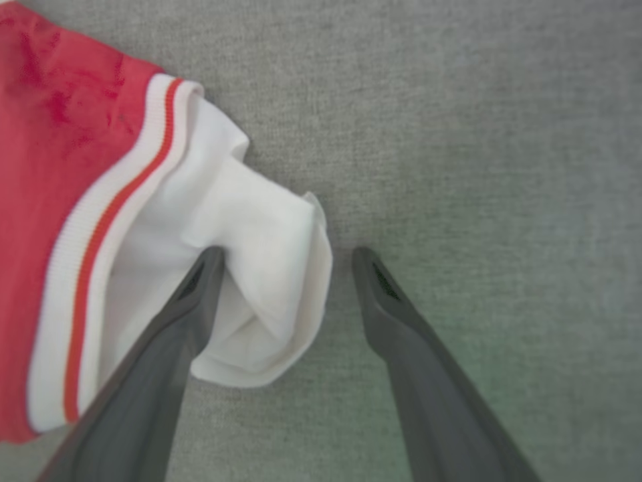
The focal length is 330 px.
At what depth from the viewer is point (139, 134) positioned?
86 millimetres

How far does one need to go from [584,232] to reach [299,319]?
3.13 inches

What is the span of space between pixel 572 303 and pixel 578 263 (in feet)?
0.036

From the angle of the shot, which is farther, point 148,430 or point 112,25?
point 112,25

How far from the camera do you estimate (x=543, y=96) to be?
9.1 centimetres

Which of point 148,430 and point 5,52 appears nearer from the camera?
point 148,430

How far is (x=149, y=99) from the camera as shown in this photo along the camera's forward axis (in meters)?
0.087

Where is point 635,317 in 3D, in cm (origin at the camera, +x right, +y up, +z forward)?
(8.4, -2.0, 9.2)

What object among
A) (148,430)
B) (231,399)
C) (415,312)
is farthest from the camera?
(231,399)

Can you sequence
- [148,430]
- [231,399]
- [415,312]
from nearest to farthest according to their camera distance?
[148,430] → [415,312] → [231,399]

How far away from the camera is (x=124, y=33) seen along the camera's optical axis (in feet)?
0.334

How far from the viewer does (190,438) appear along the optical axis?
4.48 inches

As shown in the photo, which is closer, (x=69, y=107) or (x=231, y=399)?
(x=69, y=107)

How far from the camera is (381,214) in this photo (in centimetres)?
9.7

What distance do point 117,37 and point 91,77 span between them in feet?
0.078

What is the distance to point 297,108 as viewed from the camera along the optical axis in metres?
0.097

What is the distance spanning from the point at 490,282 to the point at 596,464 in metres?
0.062

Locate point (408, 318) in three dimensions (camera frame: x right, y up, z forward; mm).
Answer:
(21, -18, 81)

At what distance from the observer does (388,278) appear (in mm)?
91

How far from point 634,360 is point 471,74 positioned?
0.293 ft

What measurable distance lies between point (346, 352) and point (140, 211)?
74mm

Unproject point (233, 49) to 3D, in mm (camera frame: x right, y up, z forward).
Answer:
(-27, 60, 98)

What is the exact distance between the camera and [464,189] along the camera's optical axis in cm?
9.5
